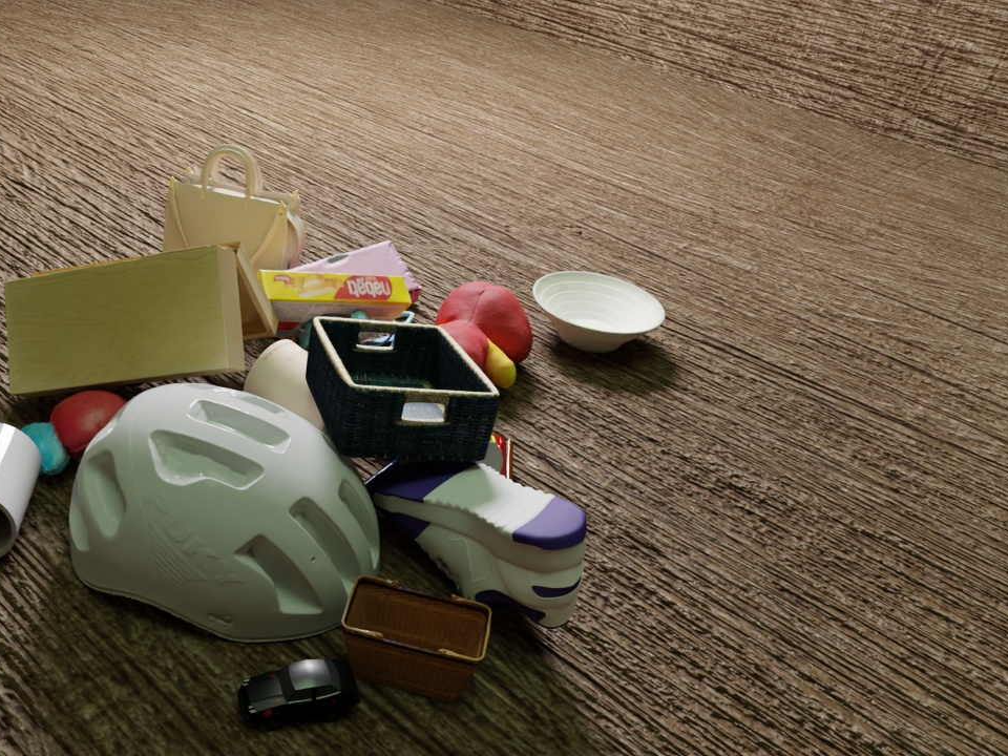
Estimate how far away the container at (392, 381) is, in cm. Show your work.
Opposite edges: (309, 389), (498, 390)
Real size: about 18.2 cm
Size in pixels = sqrt((498 - 309)^2 + (390 - 389)^2) = 189 px
Focal length: about 960 px
Depth = focal length * real size / size in pixels = 960 * 18.2 / 189 = 92.4 cm
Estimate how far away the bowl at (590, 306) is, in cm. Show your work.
Opposite edges: (532, 292), (665, 319)
Real size: about 18.3 cm
Size in pixels = sqrt((665 - 532)^2 + (319 - 292)^2) = 136 px
Depth = focal length * real size / size in pixels = 960 * 18.3 / 136 = 129.2 cm
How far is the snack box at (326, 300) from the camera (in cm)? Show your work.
Opposite edges: (269, 301), (411, 301)
Real size: about 16.9 cm
Size in pixels = 411 - 269 = 142 px
Depth = focal length * real size / size in pixels = 960 * 16.9 / 142 = 114.3 cm
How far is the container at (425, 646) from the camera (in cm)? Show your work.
Opposite edges: (341, 622), (485, 656)
Real size: about 11.8 cm
Size in pixels = sqrt((485 - 341)^2 + (656 - 622)^2) = 148 px
Depth = focal length * real size / size in pixels = 960 * 11.8 / 148 = 76.5 cm
